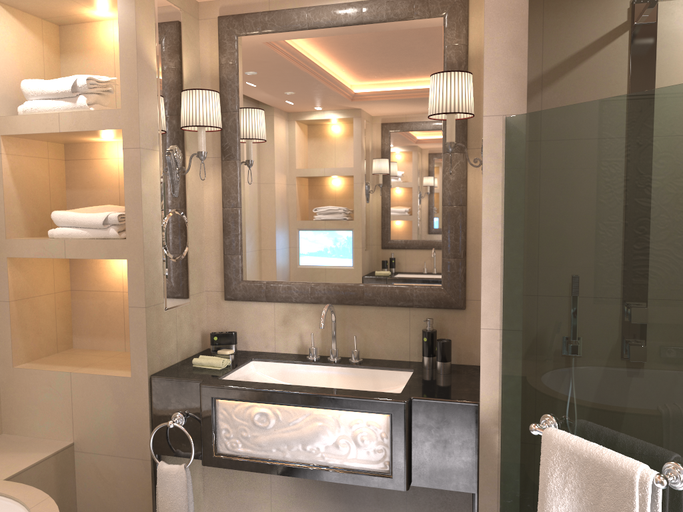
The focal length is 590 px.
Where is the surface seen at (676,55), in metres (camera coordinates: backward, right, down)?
(-2.24, 1.27, -0.76)

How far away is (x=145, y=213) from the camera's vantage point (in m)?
2.39

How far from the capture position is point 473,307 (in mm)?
2524

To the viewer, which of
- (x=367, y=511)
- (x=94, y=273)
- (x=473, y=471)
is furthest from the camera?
(x=94, y=273)

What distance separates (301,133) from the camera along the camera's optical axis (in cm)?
266

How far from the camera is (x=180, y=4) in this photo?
261cm

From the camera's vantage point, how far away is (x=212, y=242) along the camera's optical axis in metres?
2.84

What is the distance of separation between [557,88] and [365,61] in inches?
31.5

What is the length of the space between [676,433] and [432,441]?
2.22 m

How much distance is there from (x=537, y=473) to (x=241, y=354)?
197cm

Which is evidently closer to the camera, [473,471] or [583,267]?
[473,471]

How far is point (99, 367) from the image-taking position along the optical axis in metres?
2.60

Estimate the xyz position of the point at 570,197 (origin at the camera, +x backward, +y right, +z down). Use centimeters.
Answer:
(-397, 154, -40)

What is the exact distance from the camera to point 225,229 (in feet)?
9.11

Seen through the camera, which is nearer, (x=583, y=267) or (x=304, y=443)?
(x=304, y=443)

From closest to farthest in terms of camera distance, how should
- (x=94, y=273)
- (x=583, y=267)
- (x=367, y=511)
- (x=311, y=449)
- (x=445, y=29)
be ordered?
(x=311, y=449), (x=445, y=29), (x=367, y=511), (x=94, y=273), (x=583, y=267)

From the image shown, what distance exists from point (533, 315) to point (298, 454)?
2.12m

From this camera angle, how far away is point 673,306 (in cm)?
373

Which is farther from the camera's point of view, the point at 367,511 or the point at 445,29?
the point at 367,511

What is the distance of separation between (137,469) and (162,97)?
1558 mm

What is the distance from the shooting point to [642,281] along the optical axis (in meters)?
3.79

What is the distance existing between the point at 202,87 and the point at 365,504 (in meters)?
2.06

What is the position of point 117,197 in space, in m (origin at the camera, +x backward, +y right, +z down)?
(-2.82, -1.07, -0.28)
